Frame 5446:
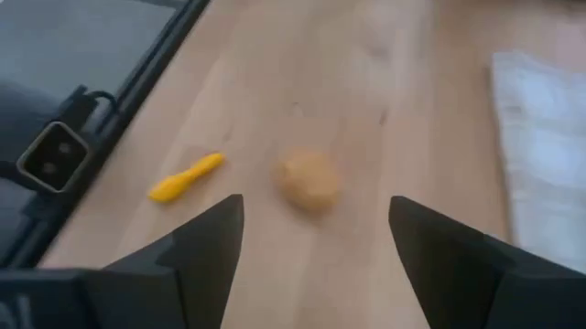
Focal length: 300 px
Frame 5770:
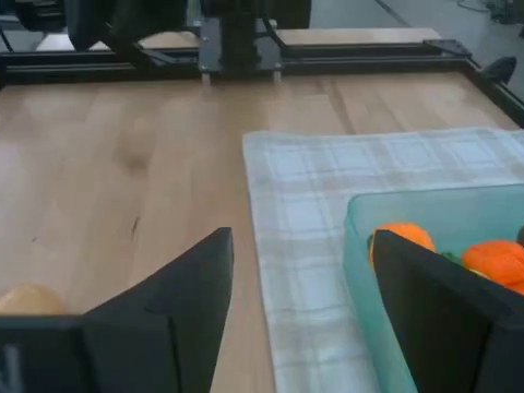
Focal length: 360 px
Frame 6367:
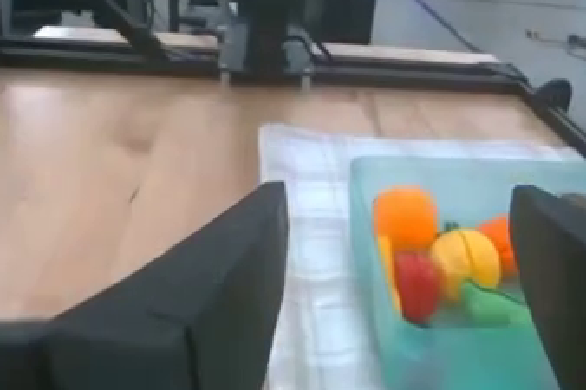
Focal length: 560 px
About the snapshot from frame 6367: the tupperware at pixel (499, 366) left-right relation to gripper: Right
